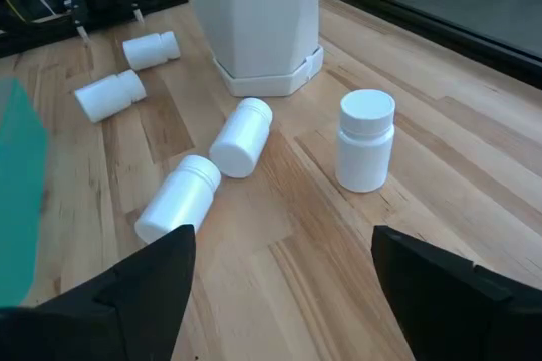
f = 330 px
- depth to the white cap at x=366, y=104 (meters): 0.218
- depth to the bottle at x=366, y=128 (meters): 0.212
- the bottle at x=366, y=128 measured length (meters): 0.076
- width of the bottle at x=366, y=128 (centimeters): 3.7
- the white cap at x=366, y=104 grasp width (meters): 0.033
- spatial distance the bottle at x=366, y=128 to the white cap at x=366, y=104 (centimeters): 1.9
